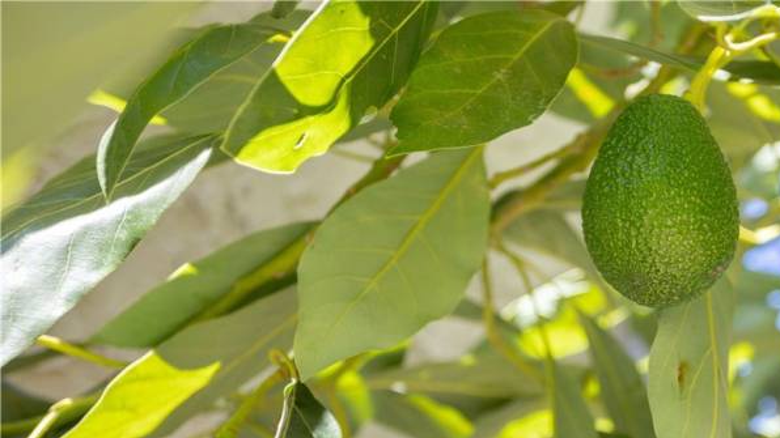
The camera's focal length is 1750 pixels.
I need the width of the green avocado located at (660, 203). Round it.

My estimate is 3 inches.

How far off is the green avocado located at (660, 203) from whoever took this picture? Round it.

31 inches.

